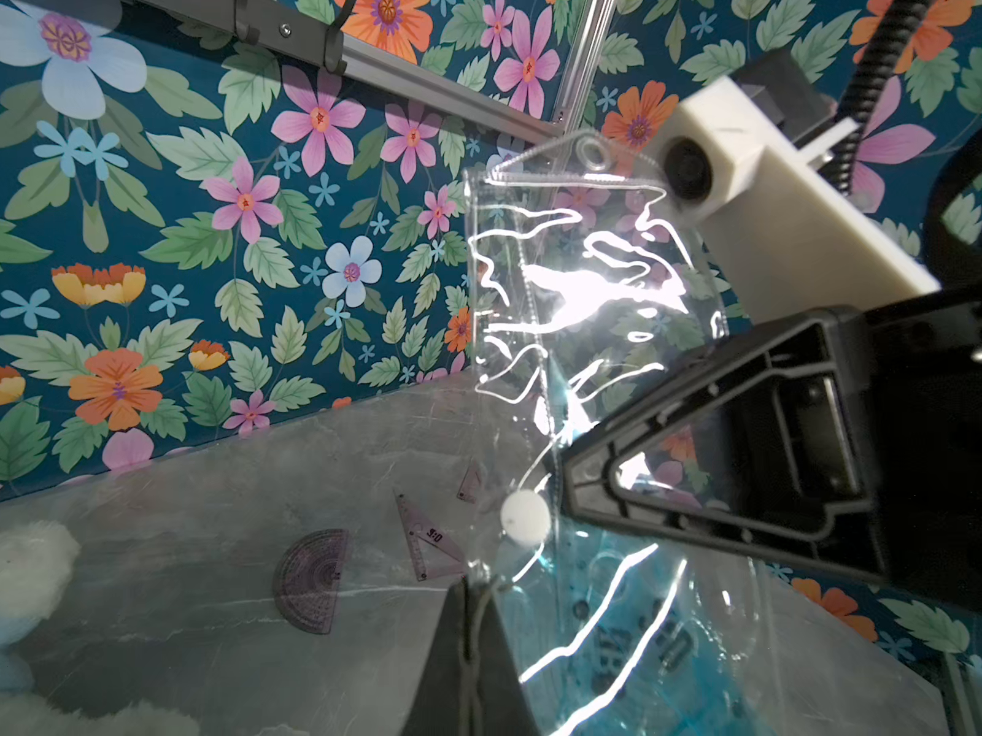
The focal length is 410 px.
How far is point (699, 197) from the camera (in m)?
0.133
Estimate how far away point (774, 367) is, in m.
0.110
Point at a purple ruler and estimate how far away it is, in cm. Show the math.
Position in the image: (305, 584)
Edges: (297, 627), (317, 531)
Apparent span = √((317 - 297)² + (627 - 531)²) = 98 px
Actual span ≈ 8.5 cm
Depth = focal length × actual span / apparent span = 410 × 8.5 / 98 = 35.6 cm
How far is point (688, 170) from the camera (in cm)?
13.2
